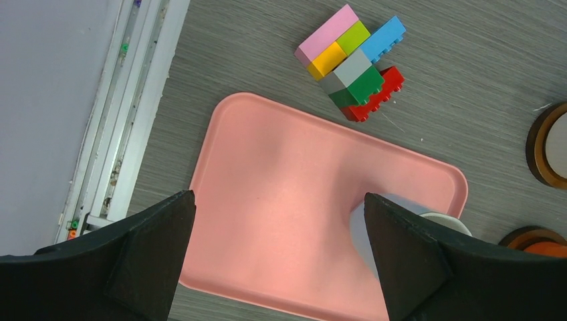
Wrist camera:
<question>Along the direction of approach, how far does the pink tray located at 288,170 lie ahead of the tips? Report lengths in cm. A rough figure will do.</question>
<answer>12</answer>
